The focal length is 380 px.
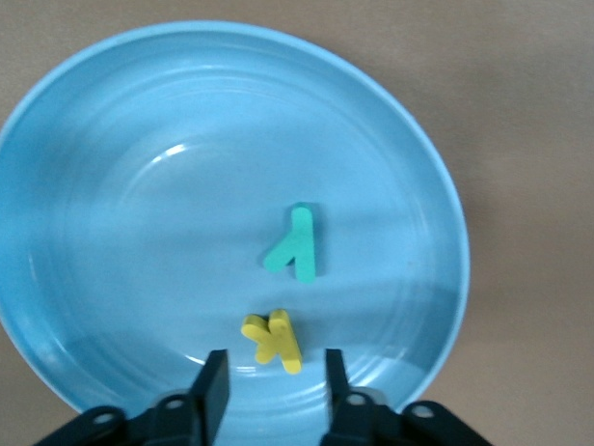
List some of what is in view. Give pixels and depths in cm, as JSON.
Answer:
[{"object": "blue plate", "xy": [85, 184], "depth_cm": 15.6}]

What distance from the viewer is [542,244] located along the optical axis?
0.164 metres

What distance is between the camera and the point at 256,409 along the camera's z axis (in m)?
0.190

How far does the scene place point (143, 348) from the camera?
18.4 cm

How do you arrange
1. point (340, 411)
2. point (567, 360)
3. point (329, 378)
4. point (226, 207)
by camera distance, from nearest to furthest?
point (340, 411) < point (329, 378) < point (226, 207) < point (567, 360)

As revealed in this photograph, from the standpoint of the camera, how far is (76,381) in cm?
17.6

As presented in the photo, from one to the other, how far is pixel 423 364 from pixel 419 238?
2.23 inches

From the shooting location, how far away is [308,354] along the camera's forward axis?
0.182 m

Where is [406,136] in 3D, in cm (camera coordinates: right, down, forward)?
(3.9, -3.0, 13.2)

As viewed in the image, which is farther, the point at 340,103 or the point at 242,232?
the point at 242,232

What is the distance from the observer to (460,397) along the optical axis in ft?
0.634

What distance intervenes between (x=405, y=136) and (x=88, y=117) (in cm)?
11.9

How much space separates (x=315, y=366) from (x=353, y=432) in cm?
9.1

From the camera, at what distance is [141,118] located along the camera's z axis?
0.147 meters

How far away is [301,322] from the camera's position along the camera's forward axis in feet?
0.582

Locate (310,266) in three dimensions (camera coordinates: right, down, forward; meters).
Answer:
(0.006, 0.019, 0.162)

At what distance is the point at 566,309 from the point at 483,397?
0.202 ft

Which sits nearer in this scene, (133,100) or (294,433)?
(133,100)
